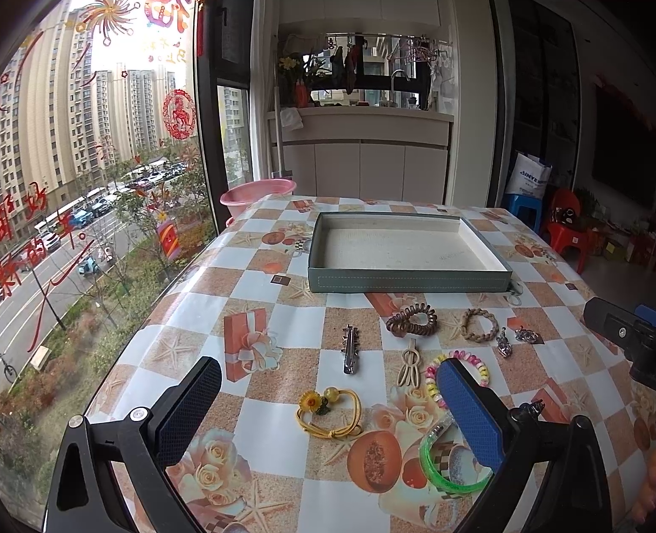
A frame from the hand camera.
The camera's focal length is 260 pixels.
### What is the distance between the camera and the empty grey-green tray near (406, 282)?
~321 mm.

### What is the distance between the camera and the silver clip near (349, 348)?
~245 mm.

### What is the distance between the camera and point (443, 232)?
~492 mm.

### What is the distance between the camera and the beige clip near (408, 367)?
~226 mm.

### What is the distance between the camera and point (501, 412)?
~61 mm.

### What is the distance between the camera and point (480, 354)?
~233 mm.

